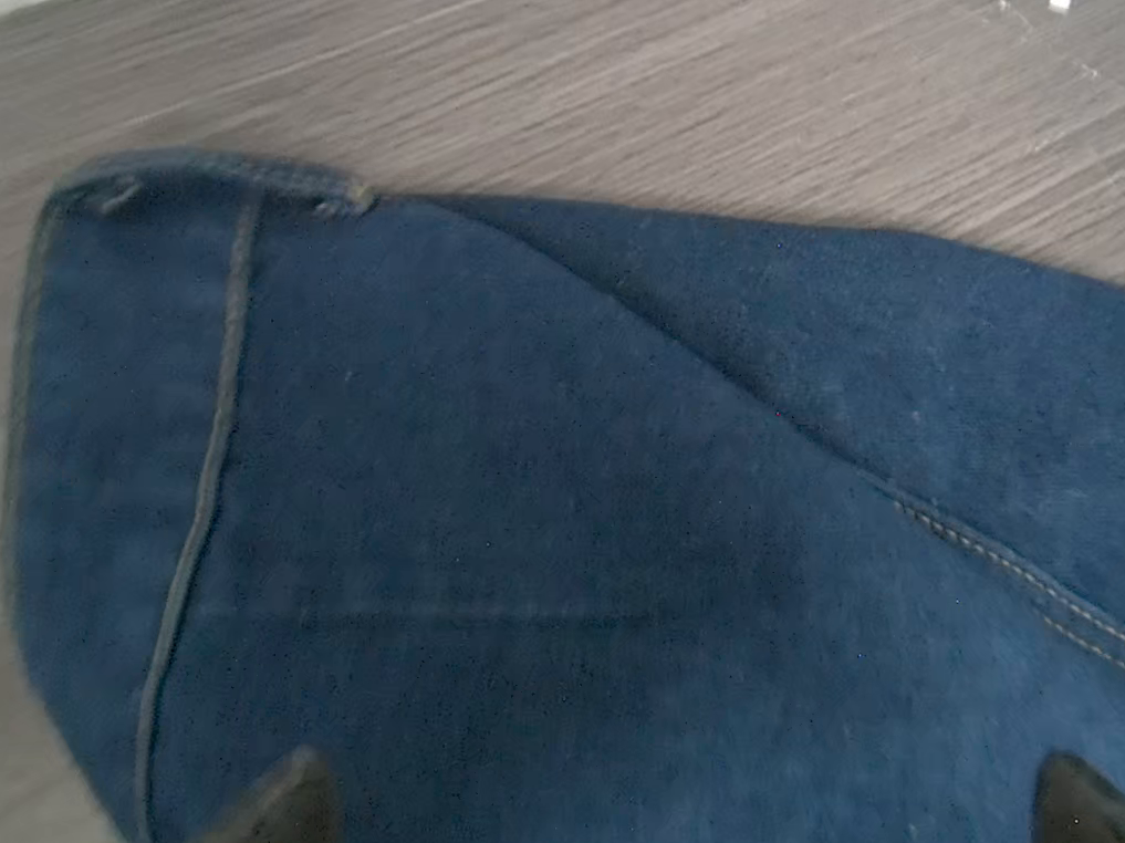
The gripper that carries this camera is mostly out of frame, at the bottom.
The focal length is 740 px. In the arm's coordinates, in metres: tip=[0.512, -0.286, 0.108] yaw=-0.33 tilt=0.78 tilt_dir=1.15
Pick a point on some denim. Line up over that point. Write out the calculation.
Denim: at (679, 533)
Spot straight below the gripper: (633, 727)
Gap right in the picture ≈ 0.010 m
Gap up in the picture ≈ 0.041 m
Picture right, in the arm's axes = (cos(yaw), sin(yaw)) = (cos(-0.33), sin(-0.33)) = (0.946, -0.324)
Picture up, in the arm's axes = (-sin(yaw), cos(yaw)) = (0.324, 0.946)
Move = gap right × picture right + gap up × picture up = 0.010 × (0.946, -0.324) + 0.041 × (0.324, 0.946) = (0.023, 0.036) m
Target = tip + move = (0.512, -0.286) + (0.023, 0.036) = (0.535, -0.250) m
Length of the move = √(0.023² + 0.036²) = 0.043 m
Already lined up (within 0.02 m)? 0.043 ≥ 0.02, so no
